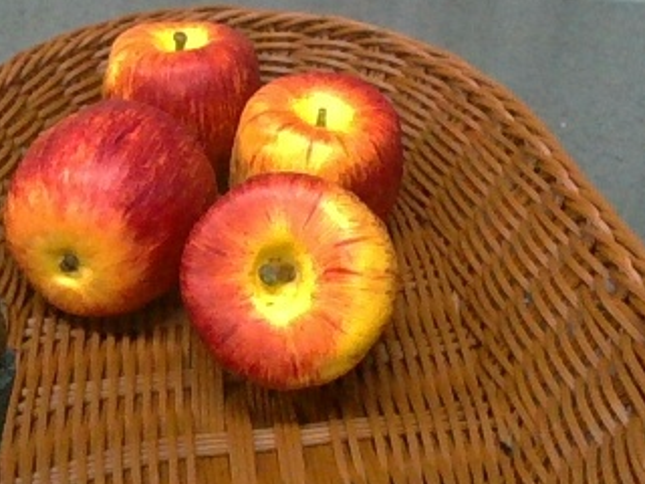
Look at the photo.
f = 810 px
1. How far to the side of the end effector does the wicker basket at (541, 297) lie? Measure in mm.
87 mm to the right, more or less.
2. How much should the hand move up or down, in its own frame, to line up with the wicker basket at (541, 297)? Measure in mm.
Move the gripper 115 mm down.
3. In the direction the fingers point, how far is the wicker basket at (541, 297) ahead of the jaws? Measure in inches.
The wicker basket at (541, 297) is 5.0 in ahead.
